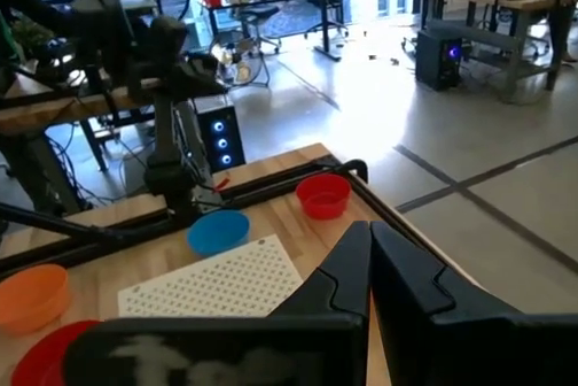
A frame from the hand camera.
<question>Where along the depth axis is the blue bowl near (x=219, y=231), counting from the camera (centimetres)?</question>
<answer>75.6 cm</answer>
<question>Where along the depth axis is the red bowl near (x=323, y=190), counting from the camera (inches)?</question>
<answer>33.6 in</answer>
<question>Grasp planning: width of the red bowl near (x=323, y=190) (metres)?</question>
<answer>0.114 m</answer>
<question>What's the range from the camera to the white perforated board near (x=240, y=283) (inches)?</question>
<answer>19.0 in</answer>
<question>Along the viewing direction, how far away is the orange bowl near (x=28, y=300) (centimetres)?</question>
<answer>62.4 cm</answer>
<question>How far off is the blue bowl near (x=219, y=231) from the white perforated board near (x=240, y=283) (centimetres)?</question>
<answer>30.0 cm</answer>
